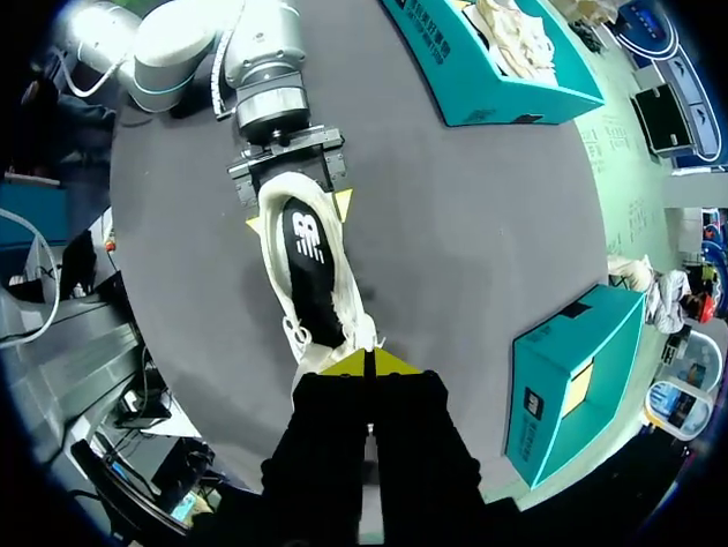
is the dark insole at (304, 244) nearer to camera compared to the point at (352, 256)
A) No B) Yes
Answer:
B
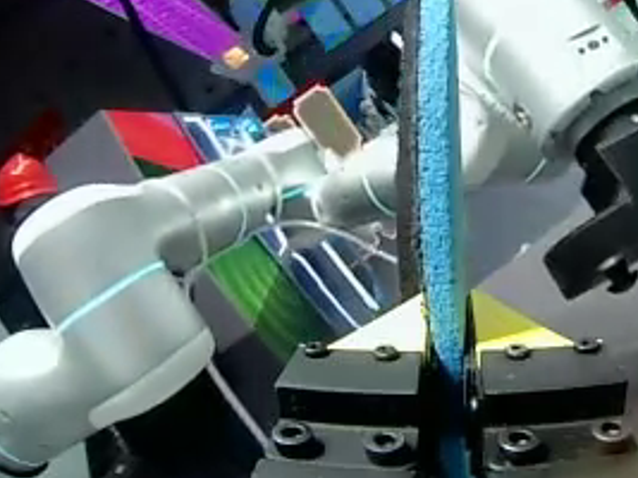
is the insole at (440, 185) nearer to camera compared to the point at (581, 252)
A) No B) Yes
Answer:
B
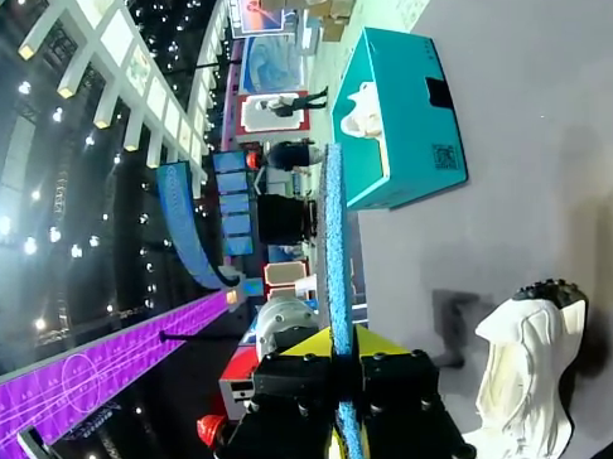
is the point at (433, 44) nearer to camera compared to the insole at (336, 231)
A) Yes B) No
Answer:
B
